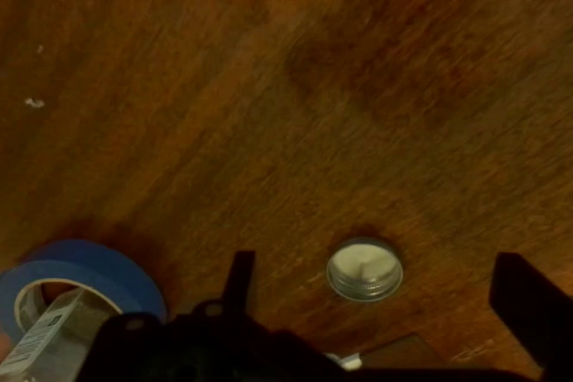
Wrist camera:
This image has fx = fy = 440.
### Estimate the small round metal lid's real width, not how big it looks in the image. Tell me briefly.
Best guess: 46 millimetres.

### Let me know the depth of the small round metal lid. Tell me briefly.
The camera is 269 millimetres from the small round metal lid.

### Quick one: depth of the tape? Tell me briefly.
It's about 274 millimetres away.

